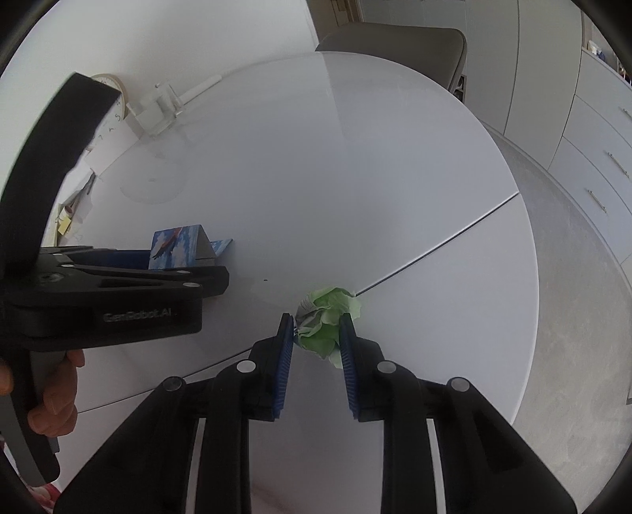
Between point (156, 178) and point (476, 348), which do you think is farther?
point (156, 178)

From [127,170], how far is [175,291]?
525mm

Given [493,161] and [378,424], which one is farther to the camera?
[493,161]

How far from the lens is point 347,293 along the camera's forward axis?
13.5 cm

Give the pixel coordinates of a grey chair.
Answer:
(394, 51)

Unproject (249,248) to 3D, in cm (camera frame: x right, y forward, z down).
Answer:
(-5.2, 18.5, -0.9)

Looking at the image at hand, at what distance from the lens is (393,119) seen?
229mm

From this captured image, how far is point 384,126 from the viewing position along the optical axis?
0.225 meters

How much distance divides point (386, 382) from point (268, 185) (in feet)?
0.642

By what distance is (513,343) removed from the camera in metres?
0.105

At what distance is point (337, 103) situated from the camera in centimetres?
27.3

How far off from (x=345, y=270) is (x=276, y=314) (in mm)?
53

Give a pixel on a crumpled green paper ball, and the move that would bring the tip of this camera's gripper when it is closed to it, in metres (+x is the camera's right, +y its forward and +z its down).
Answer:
(327,320), offset (0.005, -0.014, -0.008)

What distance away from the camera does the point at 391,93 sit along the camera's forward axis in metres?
0.265

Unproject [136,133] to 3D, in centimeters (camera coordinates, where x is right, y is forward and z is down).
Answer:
(-51.6, 48.5, -36.6)

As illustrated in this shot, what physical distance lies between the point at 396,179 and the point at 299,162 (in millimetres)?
95

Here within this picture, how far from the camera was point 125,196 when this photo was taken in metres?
0.321

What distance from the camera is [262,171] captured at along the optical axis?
231mm

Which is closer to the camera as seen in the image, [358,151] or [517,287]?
[517,287]
